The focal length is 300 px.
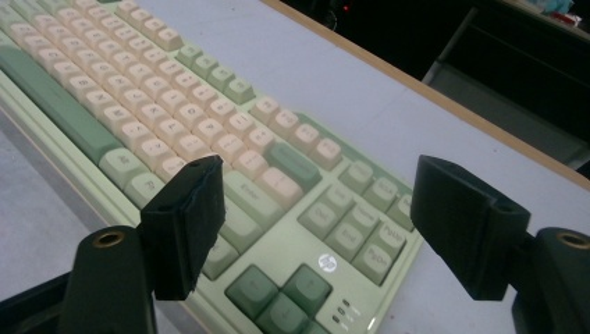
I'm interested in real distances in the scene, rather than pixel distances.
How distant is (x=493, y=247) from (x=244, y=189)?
12.8 centimetres

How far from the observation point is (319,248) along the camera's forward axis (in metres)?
0.17

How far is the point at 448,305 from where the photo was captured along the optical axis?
19.5 centimetres

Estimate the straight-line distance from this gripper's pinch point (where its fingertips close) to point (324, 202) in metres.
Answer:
0.07

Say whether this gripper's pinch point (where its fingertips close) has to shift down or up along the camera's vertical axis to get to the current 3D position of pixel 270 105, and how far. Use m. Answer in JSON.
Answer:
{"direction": "up", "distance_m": 0.052}

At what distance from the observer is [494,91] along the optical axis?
56.40 inches

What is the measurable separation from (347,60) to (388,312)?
331 millimetres

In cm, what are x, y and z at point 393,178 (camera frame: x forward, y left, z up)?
(21.8, -7.1, -0.9)

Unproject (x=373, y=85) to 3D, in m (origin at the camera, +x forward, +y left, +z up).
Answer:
(0.384, -0.101, 0.103)

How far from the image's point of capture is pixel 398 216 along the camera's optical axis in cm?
18.9

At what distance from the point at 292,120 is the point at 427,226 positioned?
0.14 meters

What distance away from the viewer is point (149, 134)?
0.18m

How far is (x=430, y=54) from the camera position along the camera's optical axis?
1519 mm

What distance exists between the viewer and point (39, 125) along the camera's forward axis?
0.18 m

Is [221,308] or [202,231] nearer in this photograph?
[202,231]

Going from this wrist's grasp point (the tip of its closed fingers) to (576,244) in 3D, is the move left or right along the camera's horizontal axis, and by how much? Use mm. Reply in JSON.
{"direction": "right", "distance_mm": 50}

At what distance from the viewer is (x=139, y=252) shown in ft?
0.20

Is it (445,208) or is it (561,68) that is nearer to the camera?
(445,208)

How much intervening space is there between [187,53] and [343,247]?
7.60 inches

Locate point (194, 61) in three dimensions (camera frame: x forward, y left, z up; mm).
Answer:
(244, 81, 85)

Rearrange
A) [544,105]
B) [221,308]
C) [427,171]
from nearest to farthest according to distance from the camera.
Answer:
[427,171], [221,308], [544,105]

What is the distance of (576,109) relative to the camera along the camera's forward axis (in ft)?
4.27

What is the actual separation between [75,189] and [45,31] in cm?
14.3

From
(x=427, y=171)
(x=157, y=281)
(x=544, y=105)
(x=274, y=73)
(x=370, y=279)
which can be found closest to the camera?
(x=157, y=281)

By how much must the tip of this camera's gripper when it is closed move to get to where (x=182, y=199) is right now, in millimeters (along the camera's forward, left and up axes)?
(-42, 35, -1)

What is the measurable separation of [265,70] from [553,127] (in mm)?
1602
